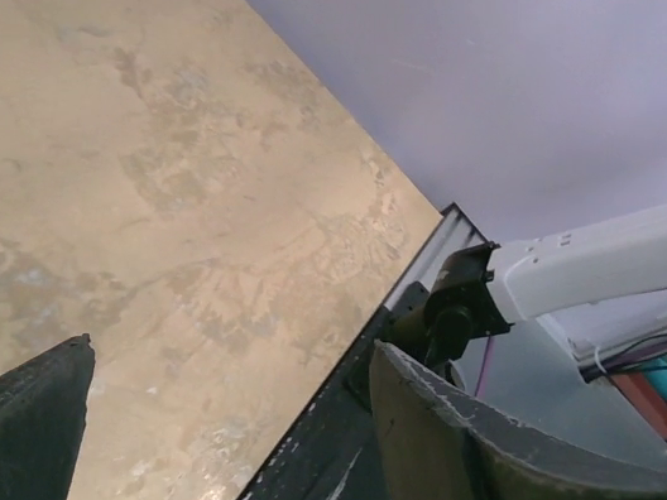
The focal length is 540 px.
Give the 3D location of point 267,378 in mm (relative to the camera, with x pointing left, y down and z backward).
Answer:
(63, 119, -497)

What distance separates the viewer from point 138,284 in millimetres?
459

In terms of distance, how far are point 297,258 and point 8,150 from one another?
0.30 meters

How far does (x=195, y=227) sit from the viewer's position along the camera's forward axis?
529 mm

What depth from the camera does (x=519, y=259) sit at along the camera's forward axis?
19.62 inches

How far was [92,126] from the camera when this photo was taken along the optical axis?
0.51 meters

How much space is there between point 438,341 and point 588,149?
35.6 centimetres

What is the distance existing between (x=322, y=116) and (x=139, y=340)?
17.61 inches

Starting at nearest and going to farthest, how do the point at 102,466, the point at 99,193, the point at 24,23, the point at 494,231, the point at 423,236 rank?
the point at 102,466
the point at 99,193
the point at 24,23
the point at 423,236
the point at 494,231

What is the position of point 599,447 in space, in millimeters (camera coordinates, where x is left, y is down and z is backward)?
(-345, 261, -756)

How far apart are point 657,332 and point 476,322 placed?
0.37 meters

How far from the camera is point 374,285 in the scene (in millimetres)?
655

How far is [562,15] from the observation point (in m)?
0.67

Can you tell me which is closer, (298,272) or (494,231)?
(298,272)

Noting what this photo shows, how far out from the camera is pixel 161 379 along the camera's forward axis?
43.0 cm

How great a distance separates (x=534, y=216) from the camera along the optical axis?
80.1 cm

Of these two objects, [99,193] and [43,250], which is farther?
[99,193]

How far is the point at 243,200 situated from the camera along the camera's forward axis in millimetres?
589

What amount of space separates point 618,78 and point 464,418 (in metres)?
0.70

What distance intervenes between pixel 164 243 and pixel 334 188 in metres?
0.27

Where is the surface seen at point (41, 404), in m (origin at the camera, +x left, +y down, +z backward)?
(0.059, 0.031, -0.101)

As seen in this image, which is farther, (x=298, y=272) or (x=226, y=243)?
(x=298, y=272)

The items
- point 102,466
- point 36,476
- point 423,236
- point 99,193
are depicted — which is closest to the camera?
point 36,476
